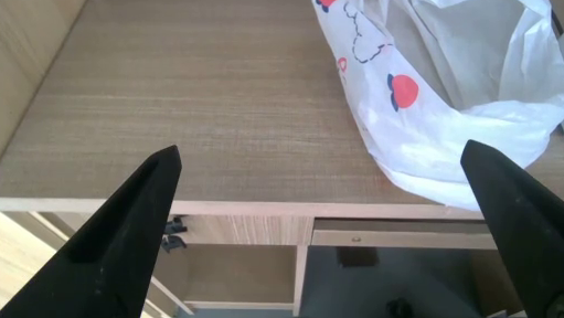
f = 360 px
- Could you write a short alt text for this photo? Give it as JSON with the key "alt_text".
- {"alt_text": "Two dark gripper fingers reach over a wood-grain desktop where a white plastic bag with red prints lies."}
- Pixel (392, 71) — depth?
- Roughly 28 cm from the viewpoint.
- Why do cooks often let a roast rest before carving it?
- So it keeps more of its juices
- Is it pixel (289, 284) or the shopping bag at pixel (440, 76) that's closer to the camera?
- That's the shopping bag at pixel (440, 76).
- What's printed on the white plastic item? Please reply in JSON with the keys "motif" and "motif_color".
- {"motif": "round fruit-like shapes with dark leaves and a dashed line", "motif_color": "red"}
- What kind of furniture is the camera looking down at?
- A wood-grain desk or table
